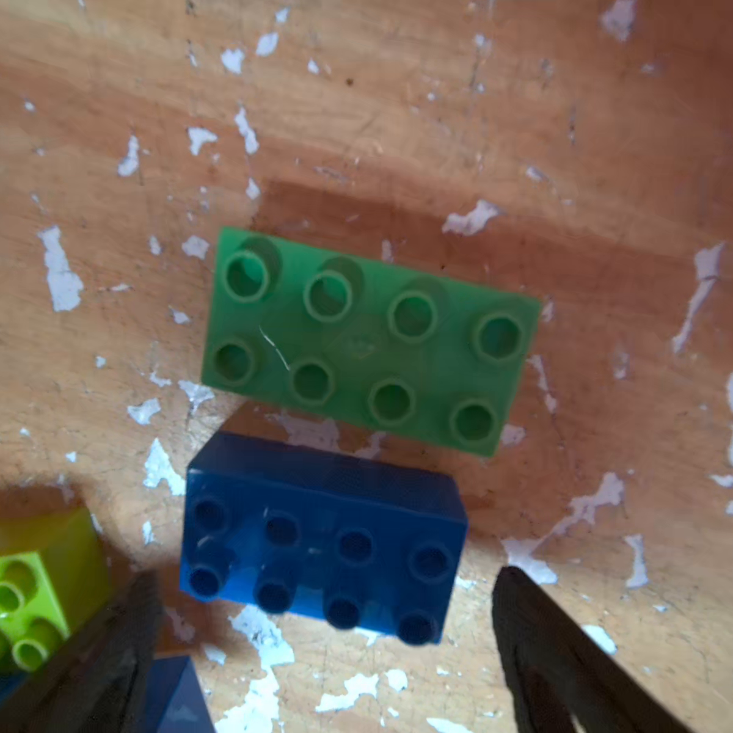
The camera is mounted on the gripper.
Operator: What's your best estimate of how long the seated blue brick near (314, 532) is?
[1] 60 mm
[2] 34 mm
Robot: [1]
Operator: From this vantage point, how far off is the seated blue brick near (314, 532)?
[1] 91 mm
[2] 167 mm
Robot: [1]
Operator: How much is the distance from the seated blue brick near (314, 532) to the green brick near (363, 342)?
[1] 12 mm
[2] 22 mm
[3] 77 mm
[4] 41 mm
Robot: [4]
